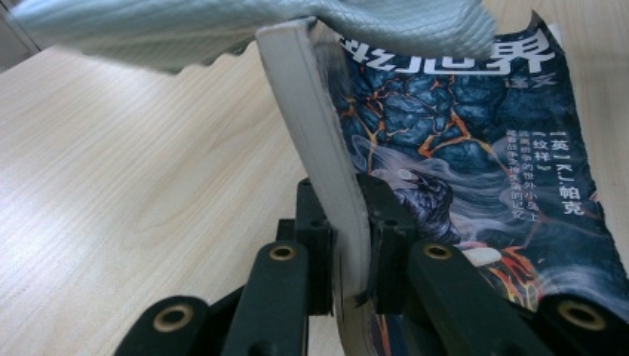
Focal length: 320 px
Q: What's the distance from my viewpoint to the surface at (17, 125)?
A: I'd estimate 0.288 m.
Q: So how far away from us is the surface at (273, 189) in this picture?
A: Its depth is about 0.197 m.
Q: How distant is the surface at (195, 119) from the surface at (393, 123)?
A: Just about 0.155 m.
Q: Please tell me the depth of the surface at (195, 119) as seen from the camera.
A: The camera is 0.256 m from the surface at (195, 119).
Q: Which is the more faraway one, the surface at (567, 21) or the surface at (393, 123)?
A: The surface at (567, 21) is the farther one.
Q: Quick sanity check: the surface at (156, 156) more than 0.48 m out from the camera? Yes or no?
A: no
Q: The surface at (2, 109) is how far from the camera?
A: 0.311 m or so.
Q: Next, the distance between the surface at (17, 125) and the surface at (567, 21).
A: Estimated: 0.495 m.
